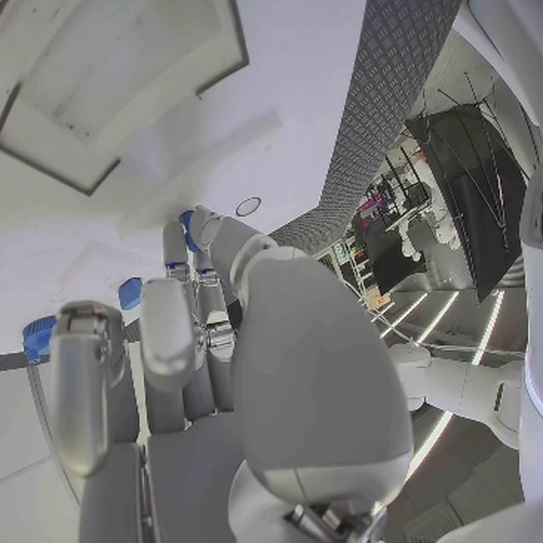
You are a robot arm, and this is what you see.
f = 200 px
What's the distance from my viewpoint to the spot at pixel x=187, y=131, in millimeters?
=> I'd say 77 mm.
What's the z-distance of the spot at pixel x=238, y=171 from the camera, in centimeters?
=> Somewhere near 11.9 cm.
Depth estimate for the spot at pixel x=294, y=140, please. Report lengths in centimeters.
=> About 12.2 cm.
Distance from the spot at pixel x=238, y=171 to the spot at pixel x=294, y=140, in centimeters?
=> Roughly 4.1 cm.
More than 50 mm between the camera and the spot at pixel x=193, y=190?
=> yes
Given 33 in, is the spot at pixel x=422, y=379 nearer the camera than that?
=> yes
